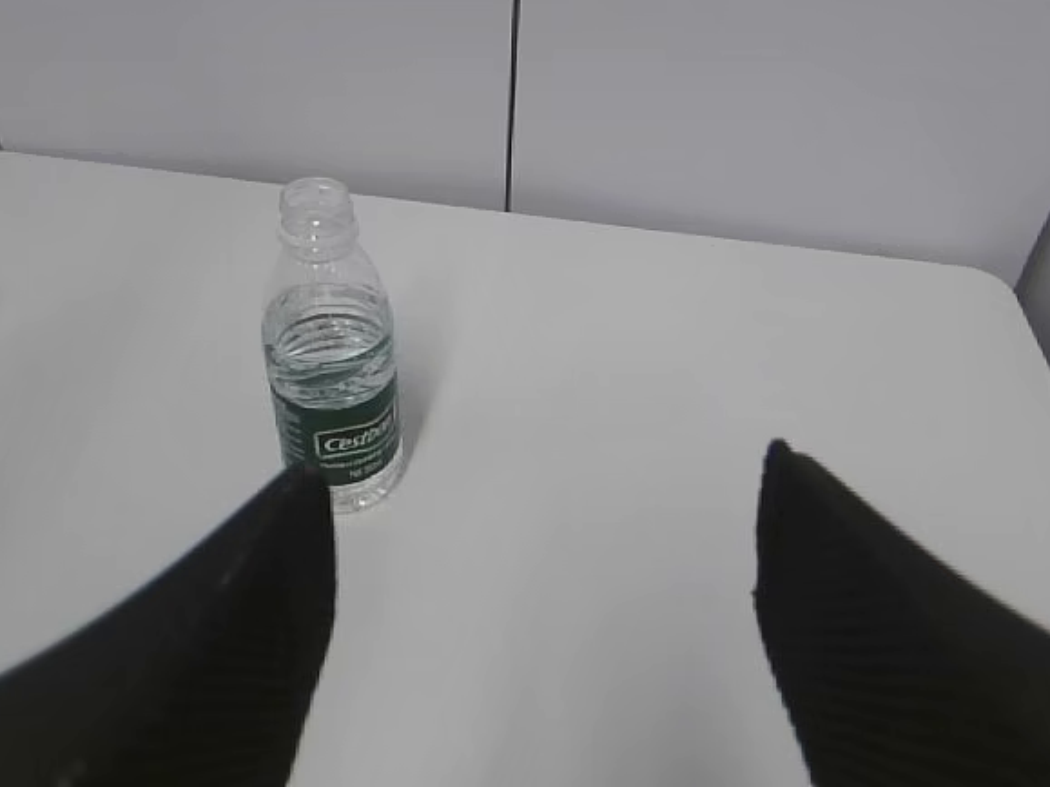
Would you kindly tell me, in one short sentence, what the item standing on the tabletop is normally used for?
It is normally used for holding a drink, such as water.
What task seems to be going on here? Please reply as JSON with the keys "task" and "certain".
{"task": "possibly approaching the bottle on the table to pick it up", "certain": false}
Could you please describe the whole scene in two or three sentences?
A clear plastic bottle with a dark green label and no cap stands on a plain white table, towards the left of the view. Two dark gripper fingers reach in from the lower left and lower right. Behind the table is a pale grey panelled surface with a dark vertical seam.
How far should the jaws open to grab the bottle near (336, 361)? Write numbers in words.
six centimetres
